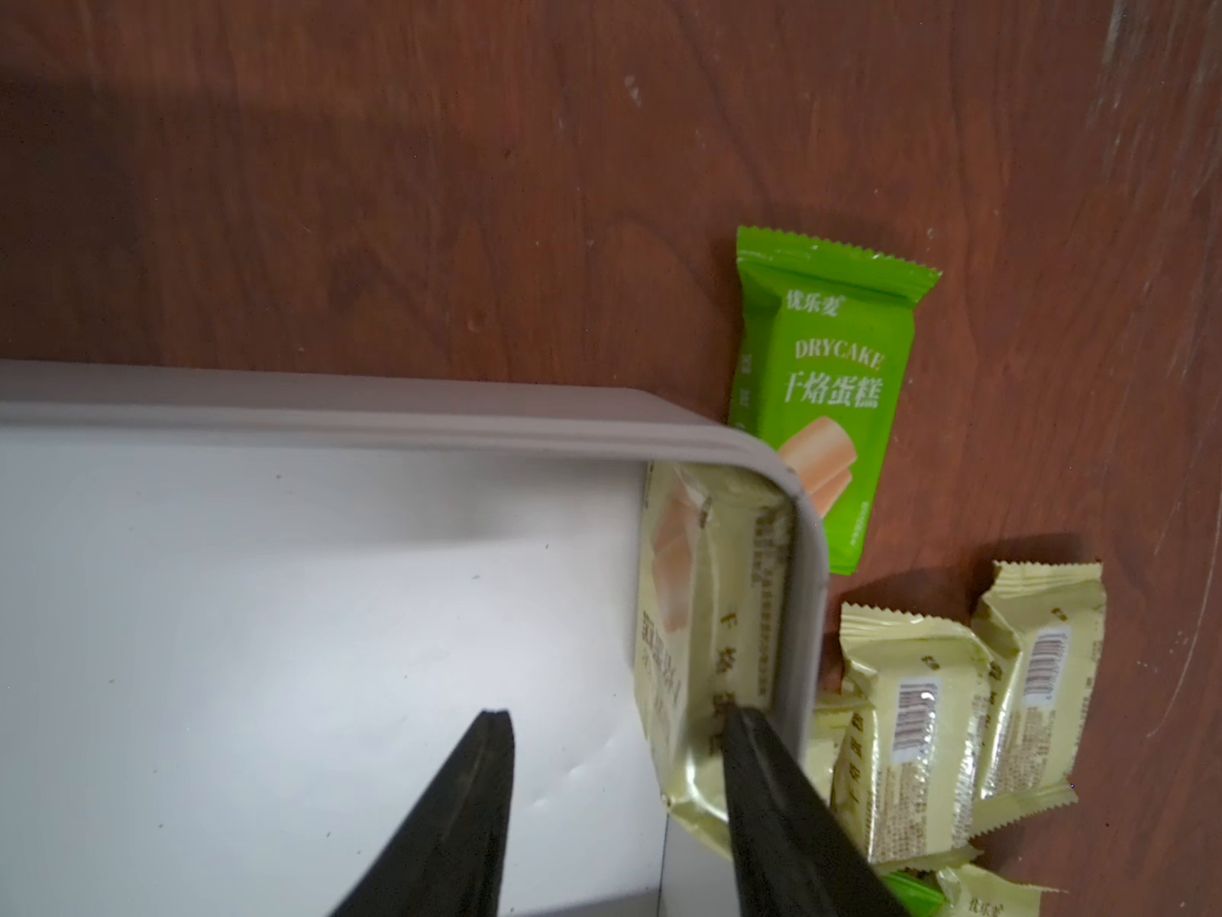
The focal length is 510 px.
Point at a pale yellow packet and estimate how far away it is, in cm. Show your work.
Pixel: (1041, 609)
Edge pixels: (1039, 564), (1039, 811)
Apparent size = 811 - 564 = 247 px
Actual size ~ 8.6 cm
Distance = focal length * actual size / apparent size = 510 * 8.6 / 247 = 17.8 cm
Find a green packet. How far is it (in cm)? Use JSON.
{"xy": [832, 297], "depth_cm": 12.9}
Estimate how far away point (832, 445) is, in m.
0.138
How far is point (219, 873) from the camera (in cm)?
12.9
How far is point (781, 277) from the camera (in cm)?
12.8
